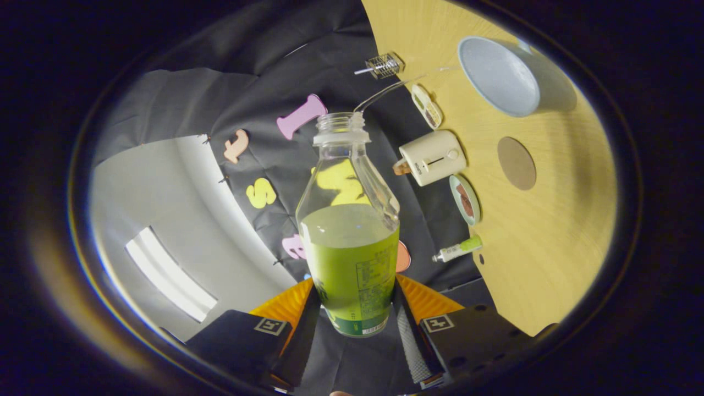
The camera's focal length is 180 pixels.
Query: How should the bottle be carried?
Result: Upright and gently, since it's open
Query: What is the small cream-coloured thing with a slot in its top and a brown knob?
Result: A toy toaster
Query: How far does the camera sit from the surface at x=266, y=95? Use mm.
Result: 705
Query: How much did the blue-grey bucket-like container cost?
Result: Can't tell from the photo
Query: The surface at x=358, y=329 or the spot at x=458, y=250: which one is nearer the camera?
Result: surface at x=358, y=329
